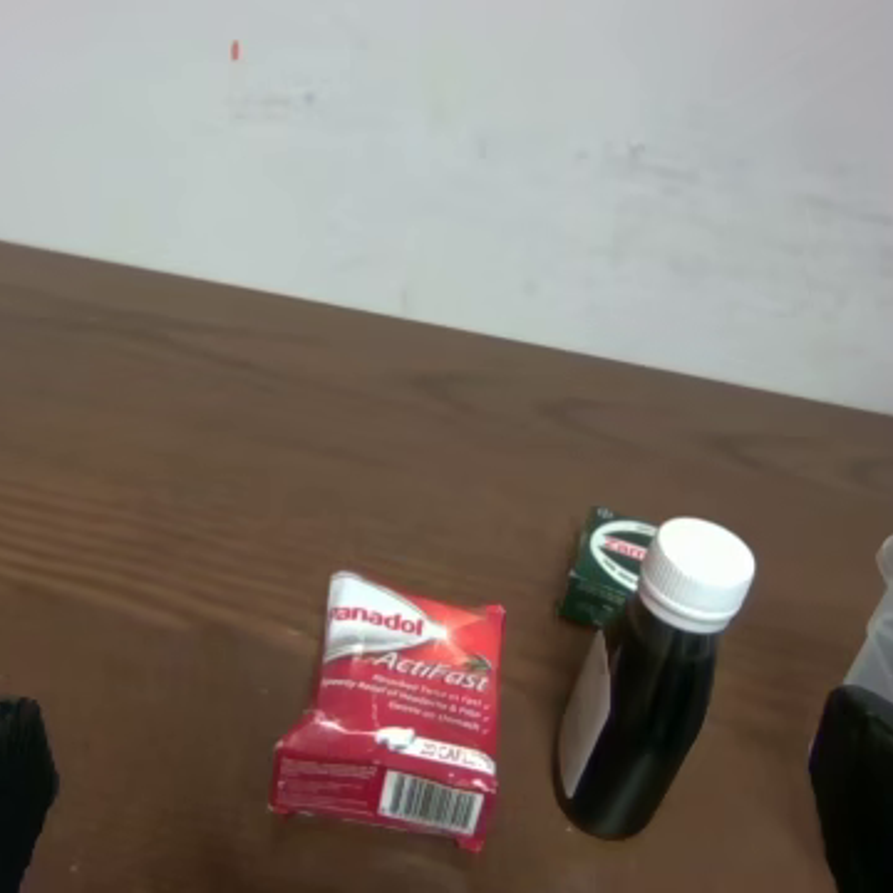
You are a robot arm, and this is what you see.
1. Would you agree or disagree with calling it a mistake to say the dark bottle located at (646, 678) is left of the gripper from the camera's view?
agree
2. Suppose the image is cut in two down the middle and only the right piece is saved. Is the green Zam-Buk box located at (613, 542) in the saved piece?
yes
